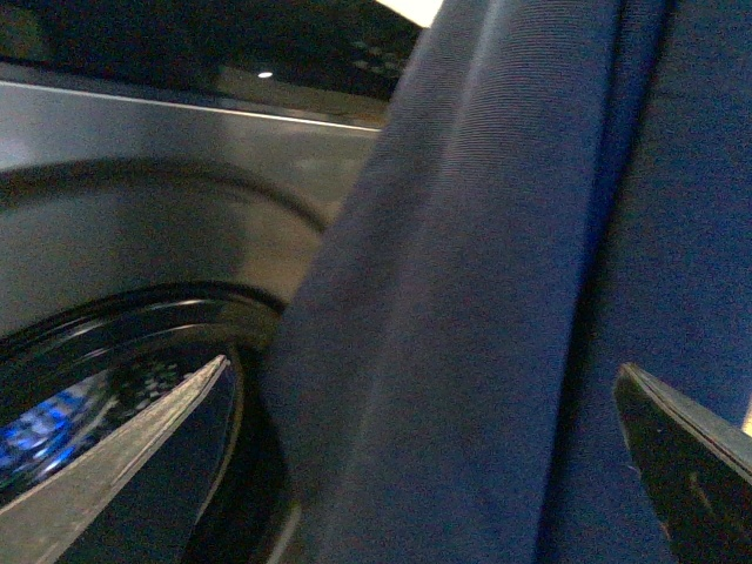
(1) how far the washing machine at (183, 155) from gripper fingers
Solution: 197 millimetres
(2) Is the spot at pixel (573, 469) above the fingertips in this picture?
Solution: no
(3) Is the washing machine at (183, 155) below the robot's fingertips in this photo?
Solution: no
